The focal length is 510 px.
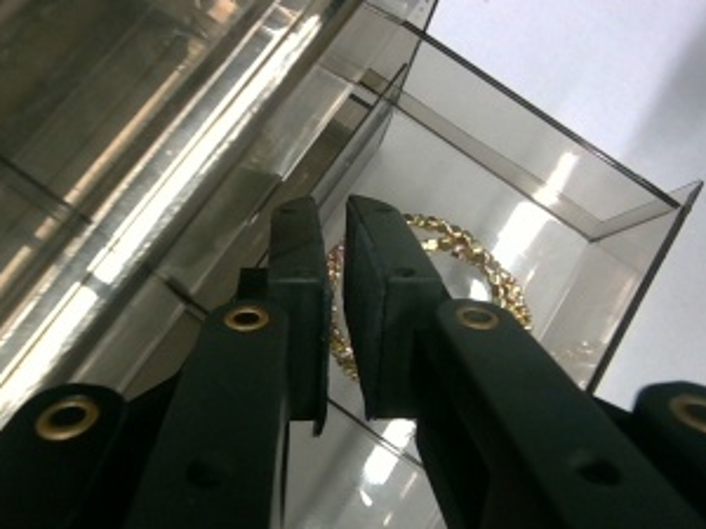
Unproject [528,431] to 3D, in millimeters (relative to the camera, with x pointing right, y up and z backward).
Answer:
(20, -19, -60)

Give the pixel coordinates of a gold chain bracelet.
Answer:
(490, 273)

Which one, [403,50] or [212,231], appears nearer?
[212,231]

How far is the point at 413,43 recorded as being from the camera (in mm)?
116

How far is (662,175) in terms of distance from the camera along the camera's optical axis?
0.613 ft

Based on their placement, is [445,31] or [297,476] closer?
[297,476]

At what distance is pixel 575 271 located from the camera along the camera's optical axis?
174 millimetres

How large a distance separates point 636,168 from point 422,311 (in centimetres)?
13.7

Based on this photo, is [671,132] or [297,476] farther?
[671,132]

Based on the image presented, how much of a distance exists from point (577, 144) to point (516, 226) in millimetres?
63

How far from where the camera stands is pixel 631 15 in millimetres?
202

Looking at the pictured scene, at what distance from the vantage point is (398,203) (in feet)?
0.56

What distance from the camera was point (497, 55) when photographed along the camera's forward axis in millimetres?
191

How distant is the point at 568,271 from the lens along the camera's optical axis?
6.84 inches

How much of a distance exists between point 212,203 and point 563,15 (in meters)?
0.18

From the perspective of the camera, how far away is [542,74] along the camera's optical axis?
19.1 cm

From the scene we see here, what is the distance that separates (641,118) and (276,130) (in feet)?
0.55

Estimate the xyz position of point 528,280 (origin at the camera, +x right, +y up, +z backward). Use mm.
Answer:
(56, -5, -171)
